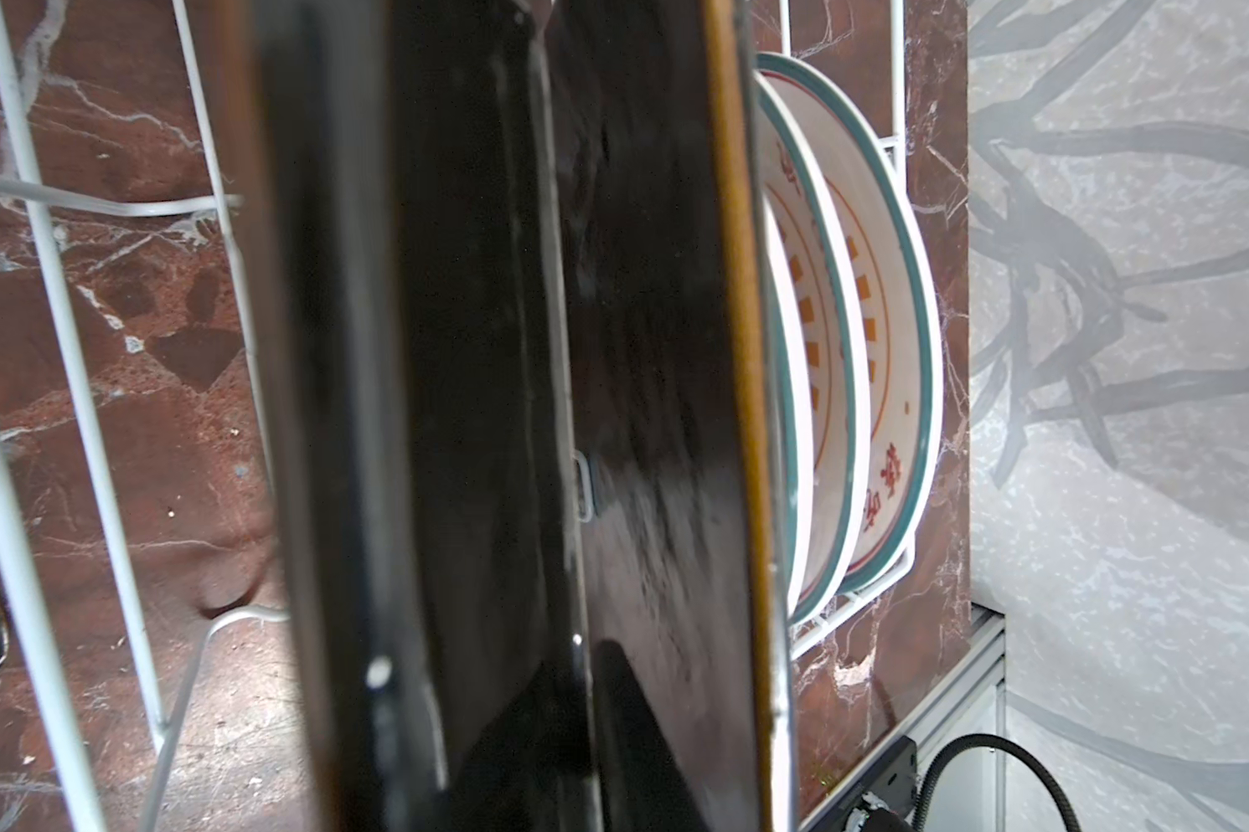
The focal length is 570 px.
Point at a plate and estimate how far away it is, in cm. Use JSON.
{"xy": [872, 205], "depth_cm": 14.8}
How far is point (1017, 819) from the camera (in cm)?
66.7
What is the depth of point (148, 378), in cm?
21.0
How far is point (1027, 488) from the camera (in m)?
0.61
